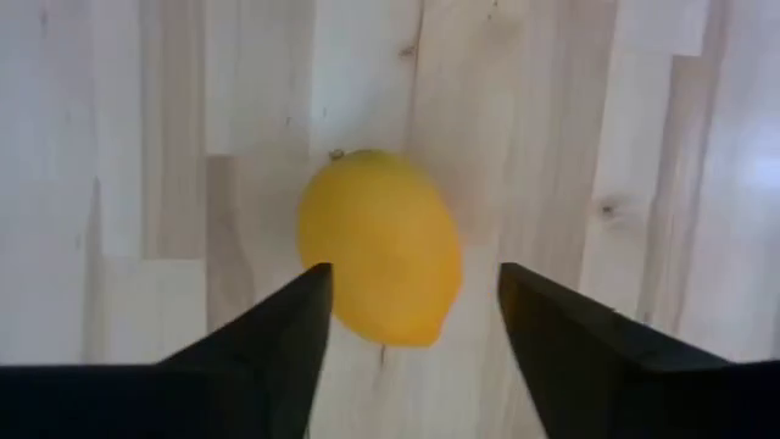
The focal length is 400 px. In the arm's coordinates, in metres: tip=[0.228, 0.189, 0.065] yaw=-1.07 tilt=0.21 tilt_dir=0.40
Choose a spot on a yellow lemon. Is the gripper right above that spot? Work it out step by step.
Yellow lemon: at (378, 229)
Spot straight below the gripper: (418, 260)
Error right in the picture ≈ -0.013 m
Error up in the picture ≈ 0.011 m
Picture right, in the arm's axes = (cos(yaw), sin(yaw)) = (cos(-1.07), sin(-1.07)) = (0.480, -0.877)
Picture up, in the arm's axes = (-sin(yaw), cos(yaw)) = (0.877, 0.480)
Move = error right · picture right + error up · picture up = -0.013 · (0.480, -0.877) + 0.011 · (0.877, 0.480) = (0.003, 0.017) m
Target = tip + move = (0.228, 0.189) + (0.003, 0.017) = (0.231, 0.206) m
Length of the move = √(0.003² + 0.017²) = 0.017 m
Lined up (within 0.02 m)? 0.017 < 0.02, so yes
